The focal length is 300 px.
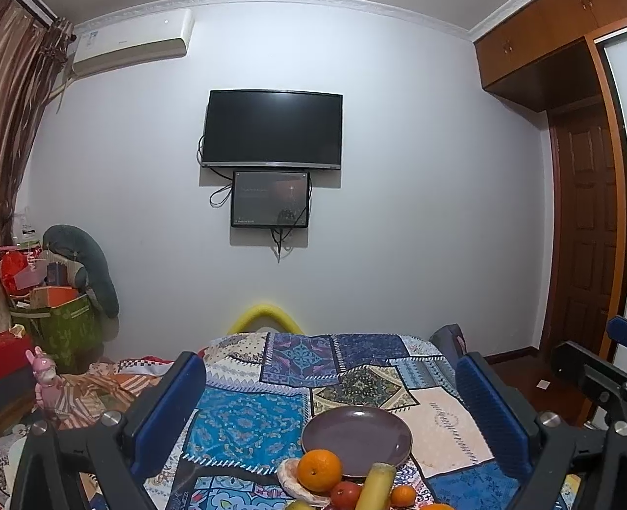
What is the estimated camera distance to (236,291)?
61.87 inches

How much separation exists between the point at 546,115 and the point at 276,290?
8.055 ft

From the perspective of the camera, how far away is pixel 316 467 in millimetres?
341

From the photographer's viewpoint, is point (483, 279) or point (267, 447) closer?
point (267, 447)

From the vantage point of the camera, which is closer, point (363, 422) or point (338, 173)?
point (363, 422)

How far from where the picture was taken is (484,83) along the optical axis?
5.456 feet

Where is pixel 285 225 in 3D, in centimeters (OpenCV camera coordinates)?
(-14.1, -14.8, 151.1)

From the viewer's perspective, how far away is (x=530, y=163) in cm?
180.3

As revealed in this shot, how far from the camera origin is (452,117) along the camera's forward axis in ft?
5.50

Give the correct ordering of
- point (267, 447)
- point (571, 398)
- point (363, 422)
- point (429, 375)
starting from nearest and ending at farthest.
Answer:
point (267, 447) < point (363, 422) < point (429, 375) < point (571, 398)

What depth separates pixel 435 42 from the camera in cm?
161.9

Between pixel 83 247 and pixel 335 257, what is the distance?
55.07 inches

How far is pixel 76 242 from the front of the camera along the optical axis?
1.26 metres

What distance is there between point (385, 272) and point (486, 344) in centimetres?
102.0

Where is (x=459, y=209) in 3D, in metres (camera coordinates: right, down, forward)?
(0.909, -0.292, 1.728)

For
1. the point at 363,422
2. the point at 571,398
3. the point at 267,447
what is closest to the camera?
the point at 267,447

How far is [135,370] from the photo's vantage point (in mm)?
874

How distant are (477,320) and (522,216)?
0.84 m

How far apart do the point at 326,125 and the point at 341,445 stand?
1.47 meters

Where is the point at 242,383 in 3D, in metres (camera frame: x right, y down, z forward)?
(-0.172, 0.303, 0.662)

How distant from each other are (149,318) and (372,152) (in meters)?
1.57

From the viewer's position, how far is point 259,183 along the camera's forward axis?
58.06 inches

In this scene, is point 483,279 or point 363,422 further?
point 483,279
